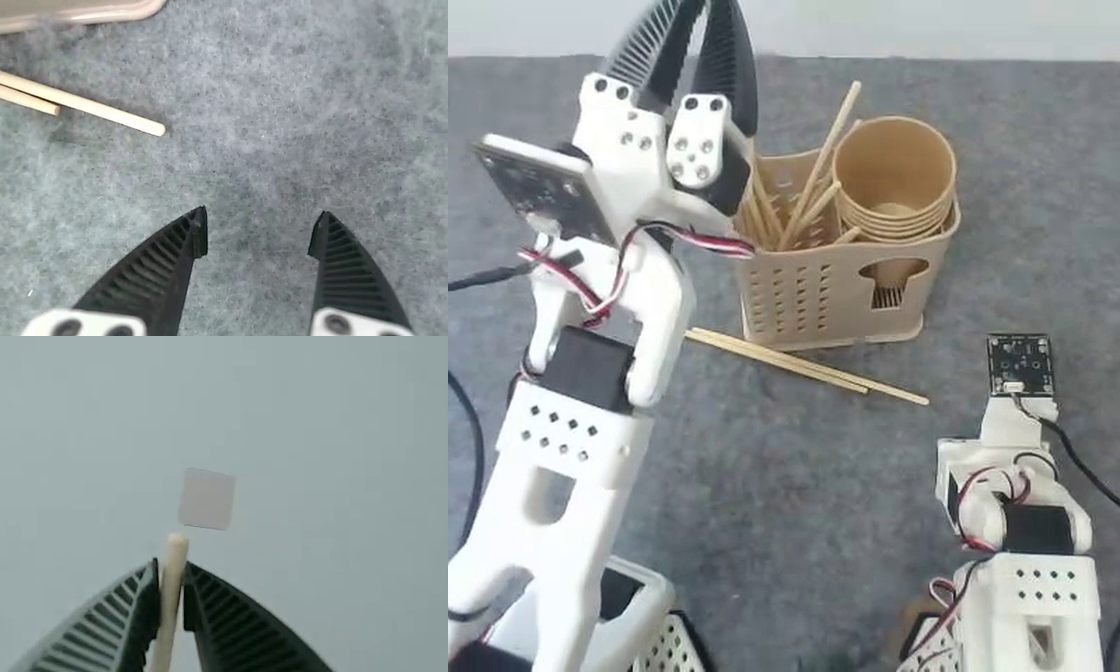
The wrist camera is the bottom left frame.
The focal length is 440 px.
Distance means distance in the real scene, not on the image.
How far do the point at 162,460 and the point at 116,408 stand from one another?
2.61 inches

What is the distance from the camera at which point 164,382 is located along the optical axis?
429 millimetres

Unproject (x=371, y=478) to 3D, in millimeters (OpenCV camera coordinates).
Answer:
(168, -29, 508)

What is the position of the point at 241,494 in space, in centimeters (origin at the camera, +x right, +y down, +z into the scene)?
(1.8, -1.0, 46.2)

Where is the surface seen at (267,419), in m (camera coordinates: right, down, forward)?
(0.046, -0.089, 0.465)

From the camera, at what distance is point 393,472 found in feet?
1.693

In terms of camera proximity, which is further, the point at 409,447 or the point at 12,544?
the point at 409,447

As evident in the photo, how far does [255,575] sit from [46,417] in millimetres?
262

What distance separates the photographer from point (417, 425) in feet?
1.702

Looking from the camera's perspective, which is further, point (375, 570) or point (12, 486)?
point (375, 570)

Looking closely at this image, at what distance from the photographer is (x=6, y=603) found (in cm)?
39.6

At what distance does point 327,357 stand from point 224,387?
12.3cm

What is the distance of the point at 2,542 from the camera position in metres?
0.391

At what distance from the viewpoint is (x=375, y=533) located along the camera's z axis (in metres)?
0.515

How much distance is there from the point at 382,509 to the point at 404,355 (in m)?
0.174

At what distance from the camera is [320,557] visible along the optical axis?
496 millimetres

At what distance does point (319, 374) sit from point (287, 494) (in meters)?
0.133

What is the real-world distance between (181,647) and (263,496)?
17.7 cm

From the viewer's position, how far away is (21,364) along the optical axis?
0.386 metres

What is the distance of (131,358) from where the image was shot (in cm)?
41.8
